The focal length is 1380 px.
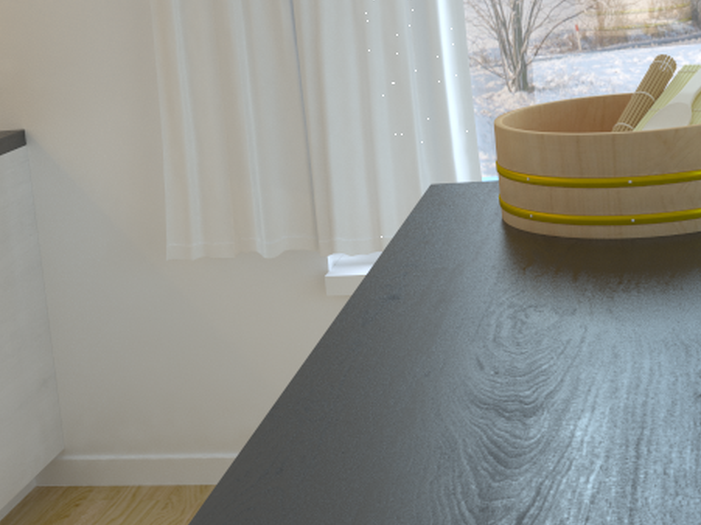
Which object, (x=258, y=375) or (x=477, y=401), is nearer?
(x=477, y=401)

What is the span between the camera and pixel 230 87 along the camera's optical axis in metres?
3.25

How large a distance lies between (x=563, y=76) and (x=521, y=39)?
0.13m

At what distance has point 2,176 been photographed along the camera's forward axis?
337 cm

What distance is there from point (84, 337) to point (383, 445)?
2531 millimetres

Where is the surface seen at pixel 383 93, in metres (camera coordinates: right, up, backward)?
(0.08, 0.39, -3.18)

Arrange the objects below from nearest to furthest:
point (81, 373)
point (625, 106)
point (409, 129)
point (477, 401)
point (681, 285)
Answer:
point (477, 401) → point (681, 285) → point (625, 106) → point (409, 129) → point (81, 373)

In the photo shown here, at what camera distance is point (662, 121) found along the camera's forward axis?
1958mm

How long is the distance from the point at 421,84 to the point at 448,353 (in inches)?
73.7

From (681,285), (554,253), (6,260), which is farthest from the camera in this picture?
(6,260)

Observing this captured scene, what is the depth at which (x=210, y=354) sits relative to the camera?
11.6ft

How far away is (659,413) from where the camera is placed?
1185 millimetres

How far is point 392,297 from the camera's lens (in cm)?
162

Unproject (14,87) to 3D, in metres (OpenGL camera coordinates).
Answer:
(-0.85, 0.44, -3.47)

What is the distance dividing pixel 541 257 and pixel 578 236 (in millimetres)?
101

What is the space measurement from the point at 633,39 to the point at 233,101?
960mm

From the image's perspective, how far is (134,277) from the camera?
11.6ft

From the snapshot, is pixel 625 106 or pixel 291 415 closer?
pixel 291 415

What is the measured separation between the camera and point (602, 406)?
1216 mm

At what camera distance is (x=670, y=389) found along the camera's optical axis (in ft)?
4.07

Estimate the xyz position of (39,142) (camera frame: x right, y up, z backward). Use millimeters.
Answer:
(-793, 306, -3494)

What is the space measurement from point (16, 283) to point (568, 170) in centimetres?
199
